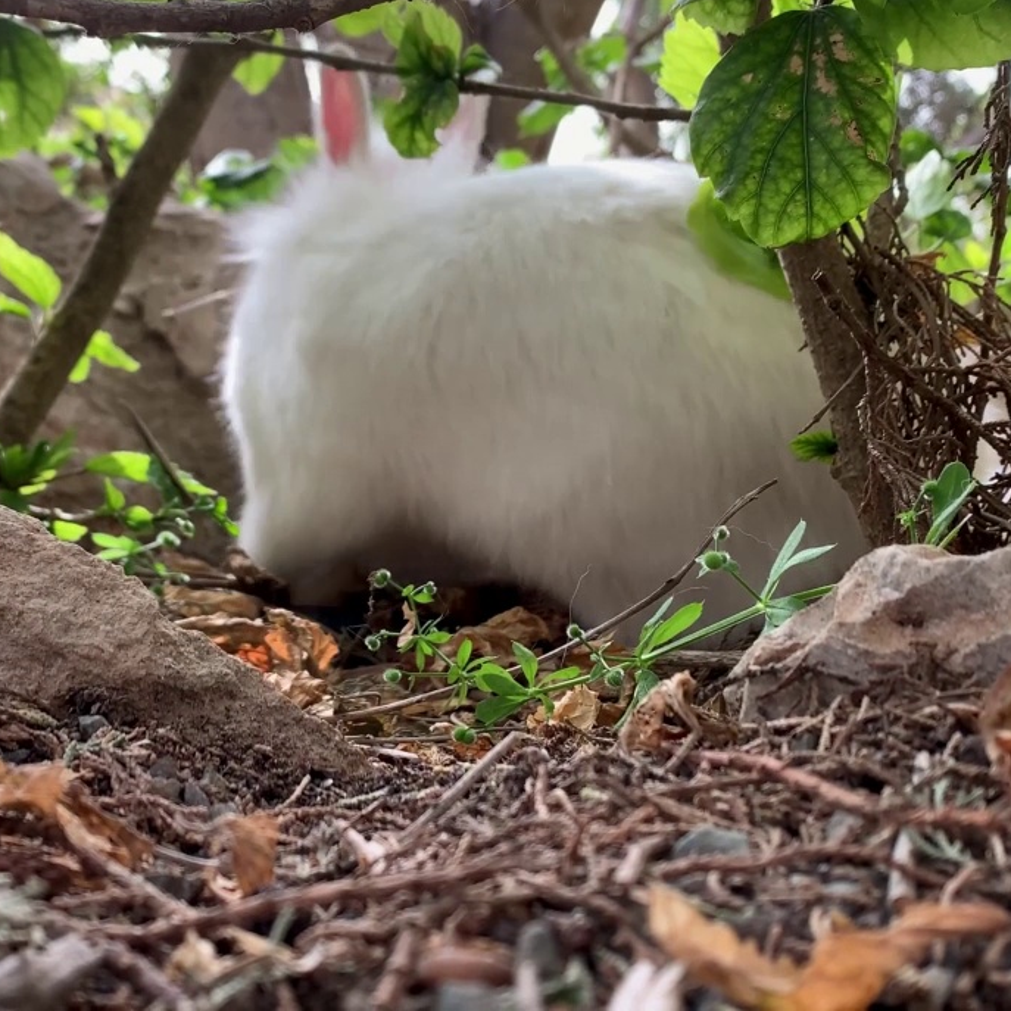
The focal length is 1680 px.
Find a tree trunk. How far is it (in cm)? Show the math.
Pixel: (839, 375)
Opposite edges: (813, 245), (880, 546)
Span in the image = sqrt((880 - 813)**2 + (546 - 245)**2) = 308 px
Real span ~ 9.5 cm
Distance = focal length * real span / span in the image = 1680 * 9.5 / 308 = 51.8 cm
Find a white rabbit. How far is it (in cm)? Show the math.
Pixel: (509, 380)
Opposite edges: (243, 289), (848, 505)
Span in the image = sqrt((848 - 243)**2 + (505 - 289)**2) = 642 px
Real span ~ 23.1 cm
Distance = focal length * real span / span in the image = 1680 * 23.1 / 642 = 60.4 cm
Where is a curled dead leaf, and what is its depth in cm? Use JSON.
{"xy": [0, 795], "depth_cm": 33.9}
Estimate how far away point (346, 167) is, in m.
0.718
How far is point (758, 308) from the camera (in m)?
0.580
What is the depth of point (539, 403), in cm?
59.2
